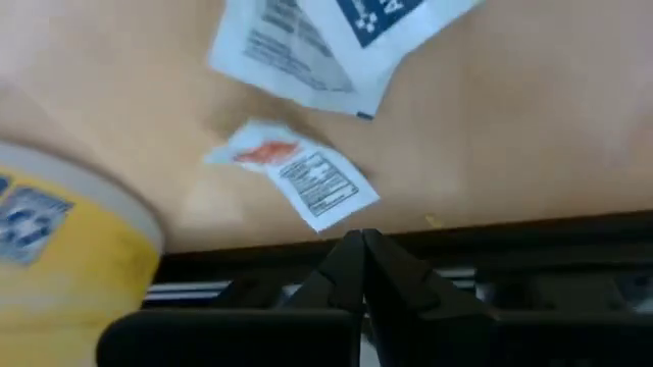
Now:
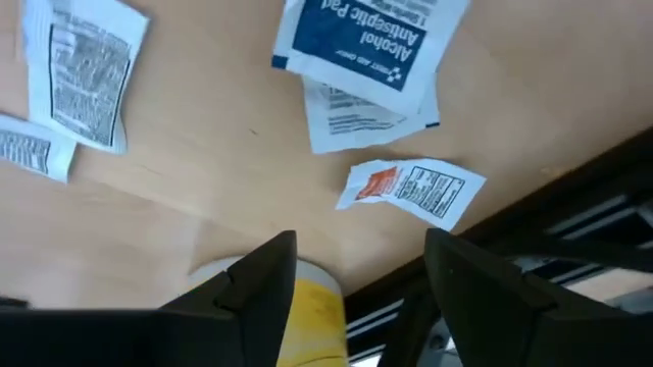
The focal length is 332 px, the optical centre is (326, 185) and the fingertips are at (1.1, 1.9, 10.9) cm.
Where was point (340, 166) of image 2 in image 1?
[234, 106]
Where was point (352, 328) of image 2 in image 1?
[156, 291]
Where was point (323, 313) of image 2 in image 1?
[126, 267]
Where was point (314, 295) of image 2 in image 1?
[124, 241]
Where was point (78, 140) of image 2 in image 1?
out of view
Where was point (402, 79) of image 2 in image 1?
[373, 34]
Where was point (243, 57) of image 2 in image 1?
out of view
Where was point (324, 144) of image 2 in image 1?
[229, 61]
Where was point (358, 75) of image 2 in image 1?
out of view
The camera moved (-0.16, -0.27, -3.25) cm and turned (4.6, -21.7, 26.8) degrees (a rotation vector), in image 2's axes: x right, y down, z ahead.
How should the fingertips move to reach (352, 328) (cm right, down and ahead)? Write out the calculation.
In image 1: (156, 291)
Lens distortion: small
With the camera's turn undone = (156, 291) rotated by (-4.6, 21.7, -26.8) degrees = (354, 345)
Disparity in y = 345 - 328 = 17 px
Pixels from centre = 345 - 185 = 160 px
Depth = (focal length * move down - pixels from centre * move ahead) / disparity = (332 * (-0.27) - 160 * (-3.25)) / 17 = (-89.64 - (-520)) / 17 = 430.36 / 17 = 25.3 cm
Right of the camera = (x - centre x) * depth / focal length = (352 - 326) * 25.3 / 332 = 2.0 cm
Down from the camera = (y - centre y) * depth / focal length = (328 - 185) * 25.3 / 332 = 10.9 cm
From the fingertips = (right, down, depth) - fingertips = (2.0, 10.9, 25.3) - (1.1, 1.9, 10.9) = (0.9, 9.0, 14.4) cm
Is that point where the fingertips would close? no
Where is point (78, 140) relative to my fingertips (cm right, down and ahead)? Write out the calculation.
In image 1: out of view, so can't triangulate
Depth ≈ 12.7 cm
Right of the camera ≈ -9.7 cm
Down from the camera ≈ -1.8 cm
From the fingertips = (right, down, depth) - fingertips = (-9.7, -1.8, 12.7) - (1.1, 1.9, 10.9) = (-10.8, -3.7, 1.8) cm
Is that point where the fingertips would close? no
